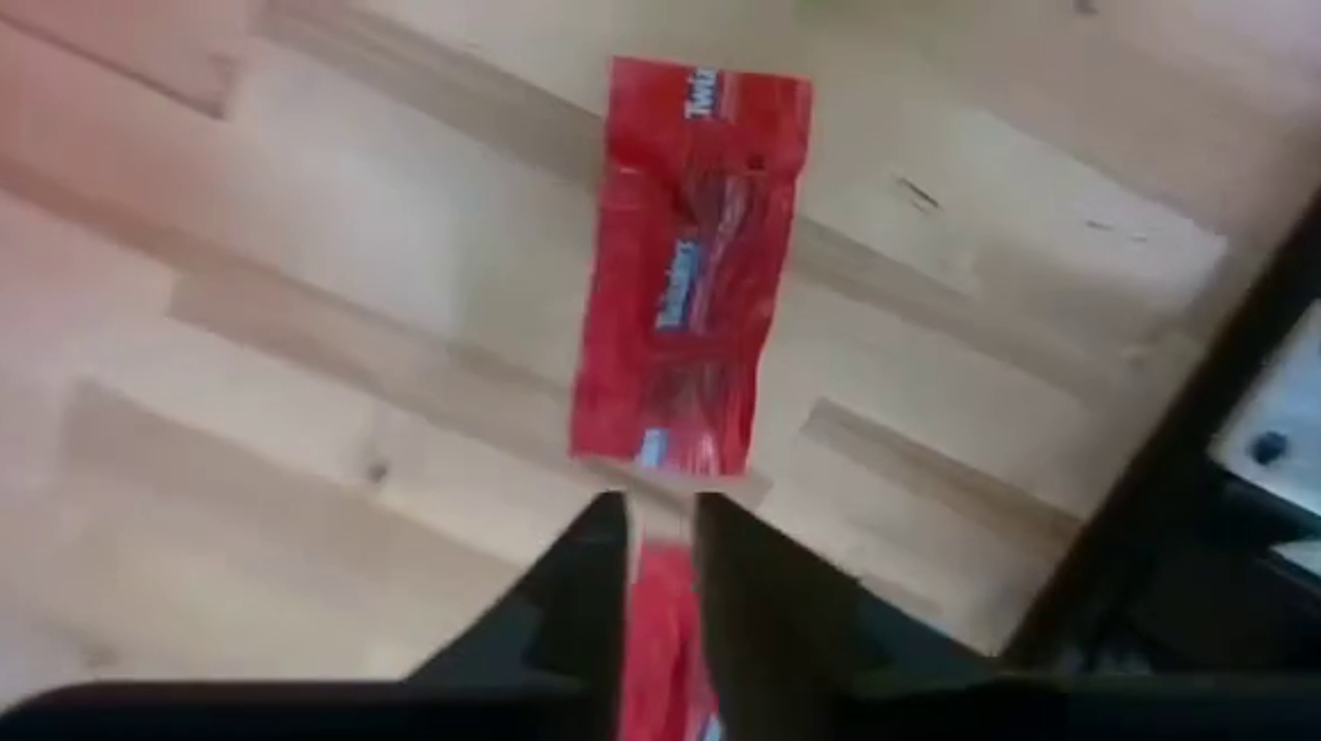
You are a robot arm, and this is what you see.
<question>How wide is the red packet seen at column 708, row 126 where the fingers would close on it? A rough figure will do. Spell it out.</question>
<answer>five centimetres</answer>
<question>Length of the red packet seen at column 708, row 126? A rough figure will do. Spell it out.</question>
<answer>eleven centimetres</answer>
